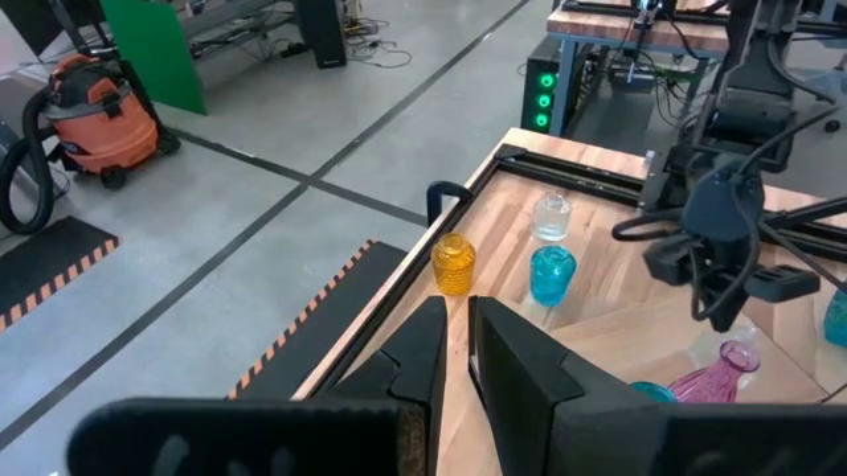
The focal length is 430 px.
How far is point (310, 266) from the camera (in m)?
1.972
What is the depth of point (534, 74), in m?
2.311
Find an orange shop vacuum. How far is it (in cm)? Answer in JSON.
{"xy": [93, 103], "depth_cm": 235.7}
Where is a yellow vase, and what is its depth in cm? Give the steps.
Location: (454, 253)
Edges: (453, 233), (453, 294)
Size in the image = 294 − 233 = 61 px
Real size ≈ 10.5 cm
Distance from the camera = focal length × real size ÷ size in the image = 430 × 10.5 ÷ 61 = 74.0 cm
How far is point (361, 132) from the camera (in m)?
2.809
